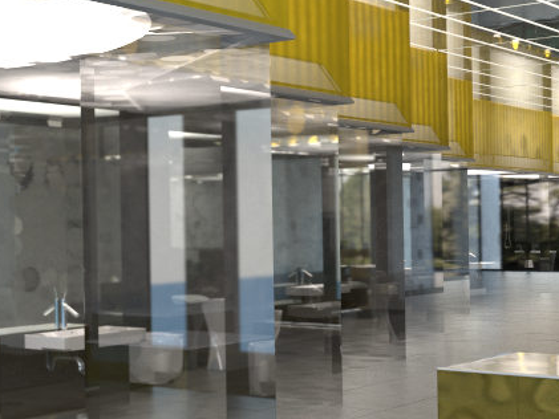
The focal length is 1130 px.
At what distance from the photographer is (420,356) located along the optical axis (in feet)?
66.8

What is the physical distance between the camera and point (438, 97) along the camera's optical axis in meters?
24.5

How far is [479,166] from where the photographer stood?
34080 mm

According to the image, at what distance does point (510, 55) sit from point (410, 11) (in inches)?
246

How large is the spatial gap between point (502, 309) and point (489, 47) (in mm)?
9574

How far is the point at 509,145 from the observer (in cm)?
3588

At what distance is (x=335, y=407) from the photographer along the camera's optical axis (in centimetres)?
1451

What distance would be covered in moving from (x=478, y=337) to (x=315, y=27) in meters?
11.2

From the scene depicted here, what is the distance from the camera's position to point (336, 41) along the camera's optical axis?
578 inches

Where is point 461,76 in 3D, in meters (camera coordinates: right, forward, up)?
(4.31, 28.78, 3.25)

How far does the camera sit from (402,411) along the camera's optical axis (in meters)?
14.3

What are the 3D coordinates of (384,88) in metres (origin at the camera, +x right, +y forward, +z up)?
(1.65, 19.11, 1.98)

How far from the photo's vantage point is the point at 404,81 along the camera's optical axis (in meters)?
19.7

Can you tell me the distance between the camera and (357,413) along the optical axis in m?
14.1

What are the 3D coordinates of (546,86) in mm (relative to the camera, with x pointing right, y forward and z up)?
(6898, 31626, 3241)
